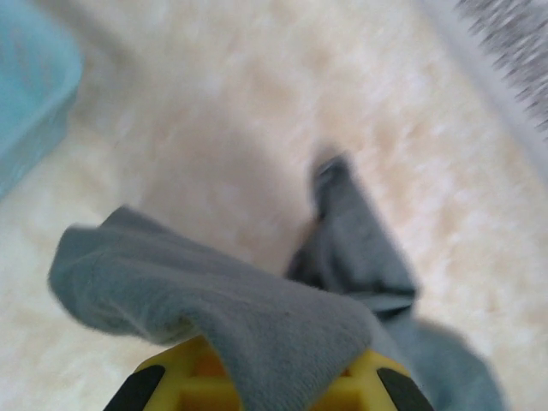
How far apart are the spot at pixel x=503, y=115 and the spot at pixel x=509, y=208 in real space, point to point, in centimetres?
About 13.9 cm.
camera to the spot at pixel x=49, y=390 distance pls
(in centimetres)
About 20.3 cm.
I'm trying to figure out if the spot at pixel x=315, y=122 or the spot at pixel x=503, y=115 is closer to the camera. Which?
The spot at pixel x=315, y=122.
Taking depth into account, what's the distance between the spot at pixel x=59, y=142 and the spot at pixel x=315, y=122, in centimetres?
About 21.9 cm.
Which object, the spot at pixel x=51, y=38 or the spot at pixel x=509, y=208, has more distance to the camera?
The spot at pixel x=509, y=208.
